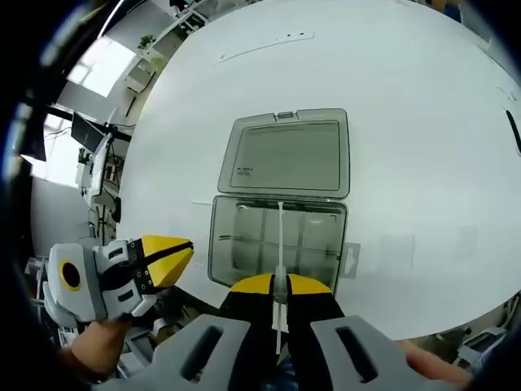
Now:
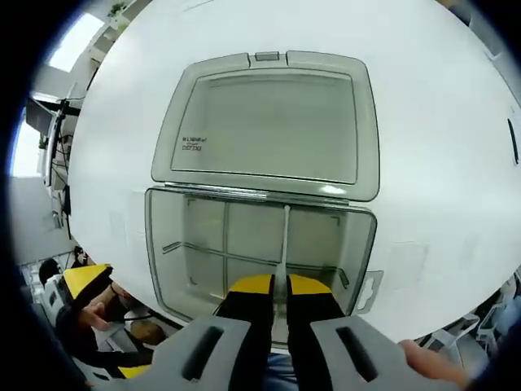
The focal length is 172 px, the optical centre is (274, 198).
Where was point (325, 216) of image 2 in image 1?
[326, 214]
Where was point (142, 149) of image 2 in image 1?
[204, 174]
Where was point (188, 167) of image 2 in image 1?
[241, 185]
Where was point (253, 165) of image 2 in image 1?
[280, 183]
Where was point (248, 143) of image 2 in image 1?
[277, 171]
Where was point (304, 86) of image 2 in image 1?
[310, 132]
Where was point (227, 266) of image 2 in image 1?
[262, 251]
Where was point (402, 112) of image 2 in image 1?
[382, 137]
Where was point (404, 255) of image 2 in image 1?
[393, 245]
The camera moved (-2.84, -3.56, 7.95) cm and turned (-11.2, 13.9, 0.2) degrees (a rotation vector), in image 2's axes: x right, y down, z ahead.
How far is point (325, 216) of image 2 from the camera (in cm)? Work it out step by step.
Same point in image 1: (326, 214)
Lens distortion: small
Without the rotation = (326, 214) rotated by (11.2, -13.9, -0.2) degrees = (283, 180)
Shift in x = 283 − 325 = -42 px
Pixels from centre = 283 − 274 = 9 px
Depth = (focal length × move right − pixels from centre × move ahead) / shift = (172 × (-2.84) − 9 × 7.95) / (-42) = (-488.48 − 71.55) / (-42) = -560.03 / (-42) = 13.3 cm
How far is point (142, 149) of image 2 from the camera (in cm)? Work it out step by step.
Same point in image 1: (204, 174)
Lens distortion: too large to triangulate
Estimated depth ≈ 16.2 cm
